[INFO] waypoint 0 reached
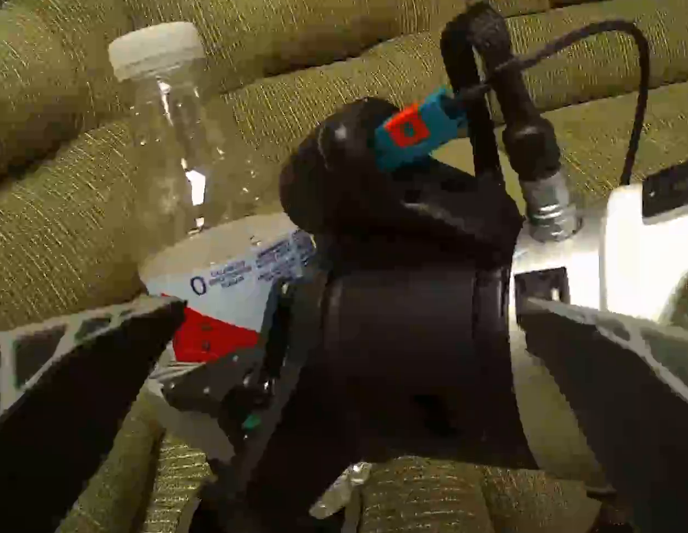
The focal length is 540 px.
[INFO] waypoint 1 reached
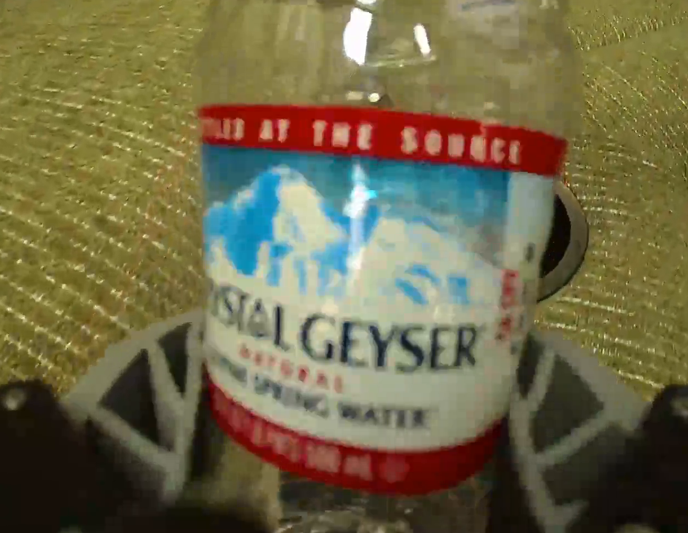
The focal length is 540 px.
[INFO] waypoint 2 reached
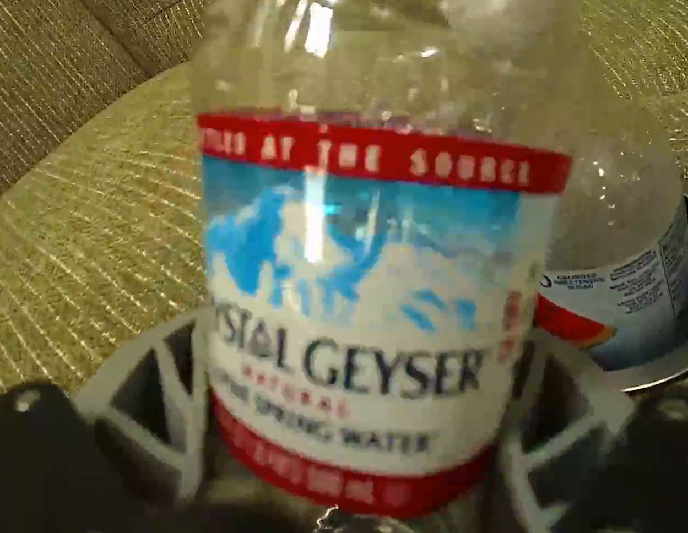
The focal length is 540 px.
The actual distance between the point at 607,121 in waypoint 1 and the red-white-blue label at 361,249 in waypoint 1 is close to 0.403 m.
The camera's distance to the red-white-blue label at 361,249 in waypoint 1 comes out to 0.072 m.
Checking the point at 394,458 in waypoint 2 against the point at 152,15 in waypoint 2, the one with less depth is the point at 394,458 in waypoint 2.
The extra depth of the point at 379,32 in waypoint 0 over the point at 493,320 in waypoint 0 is 0.805 m.
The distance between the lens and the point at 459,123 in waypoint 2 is 0.075 m.
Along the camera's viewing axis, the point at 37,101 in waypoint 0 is 0.623 m out.
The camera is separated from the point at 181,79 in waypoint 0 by 0.188 m.
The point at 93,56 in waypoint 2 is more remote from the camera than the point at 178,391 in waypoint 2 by 0.433 m.
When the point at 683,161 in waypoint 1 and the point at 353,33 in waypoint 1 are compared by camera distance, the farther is the point at 683,161 in waypoint 1.
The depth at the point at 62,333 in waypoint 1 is 0.175 m.
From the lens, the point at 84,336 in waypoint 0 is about 0.090 m away.
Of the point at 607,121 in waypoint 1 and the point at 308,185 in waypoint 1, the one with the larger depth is the point at 607,121 in waypoint 1.
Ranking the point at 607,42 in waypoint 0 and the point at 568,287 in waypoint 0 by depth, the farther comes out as the point at 607,42 in waypoint 0.
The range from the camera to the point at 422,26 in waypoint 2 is 0.076 m.
